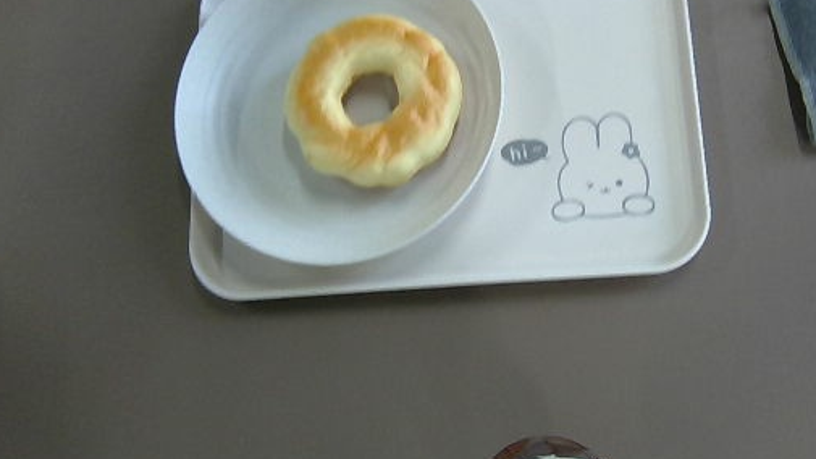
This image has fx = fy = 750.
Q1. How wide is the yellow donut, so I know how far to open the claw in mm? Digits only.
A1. 102

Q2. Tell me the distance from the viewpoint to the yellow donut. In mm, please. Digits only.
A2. 427

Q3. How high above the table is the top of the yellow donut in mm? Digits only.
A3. 35

